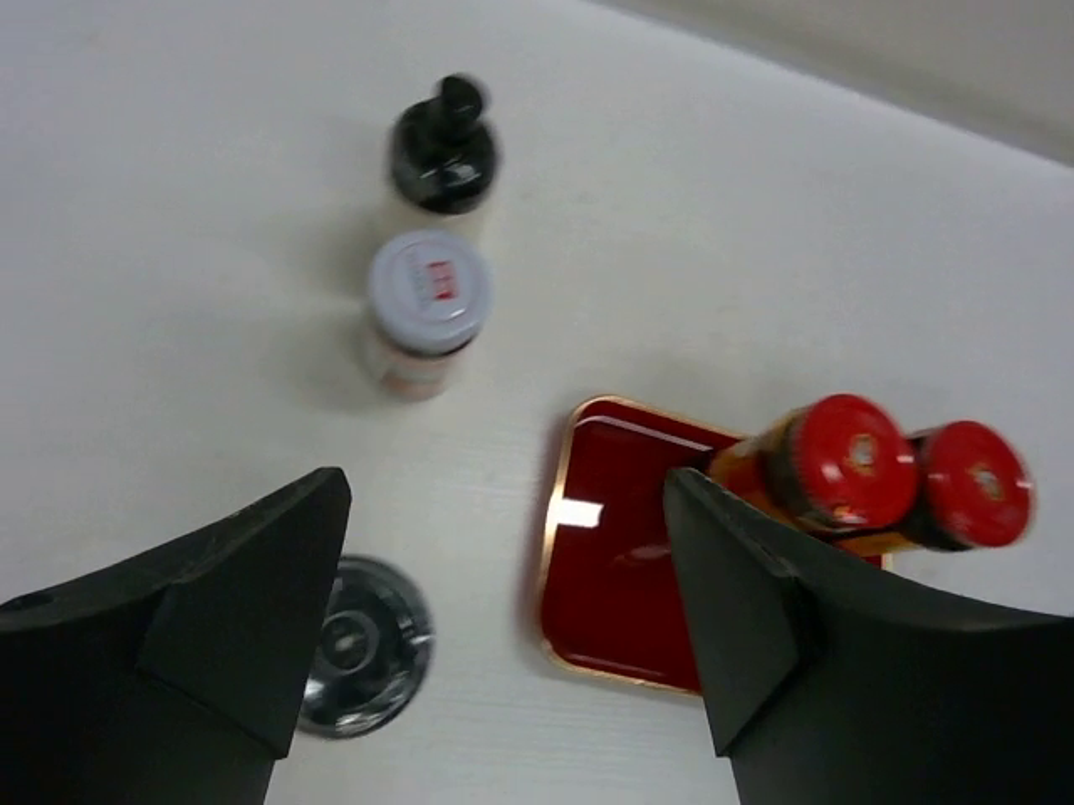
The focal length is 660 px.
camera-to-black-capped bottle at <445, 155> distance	32.2 cm
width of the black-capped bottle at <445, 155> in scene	5.5 cm
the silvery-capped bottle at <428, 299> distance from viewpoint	31.9 cm
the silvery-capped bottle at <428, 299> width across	5.7 cm
